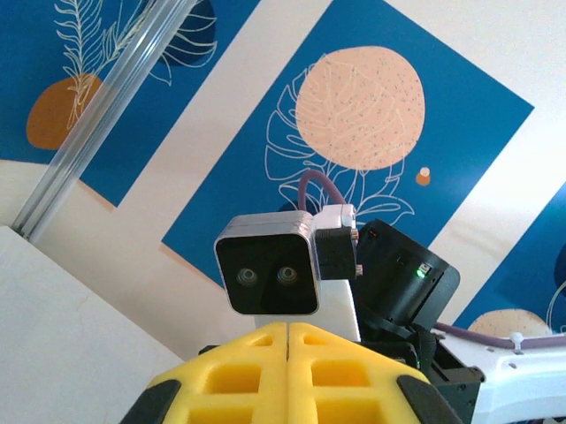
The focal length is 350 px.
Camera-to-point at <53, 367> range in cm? 44.3 centimetres from the camera.
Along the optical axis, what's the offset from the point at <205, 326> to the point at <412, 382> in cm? Around -62.4 centimetres, I think.
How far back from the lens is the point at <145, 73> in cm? 67.3 centimetres, roughly.
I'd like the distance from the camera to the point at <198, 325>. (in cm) About 68.7 centimetres from the camera.
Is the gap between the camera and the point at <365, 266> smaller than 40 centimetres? Yes
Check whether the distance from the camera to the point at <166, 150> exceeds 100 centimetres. No
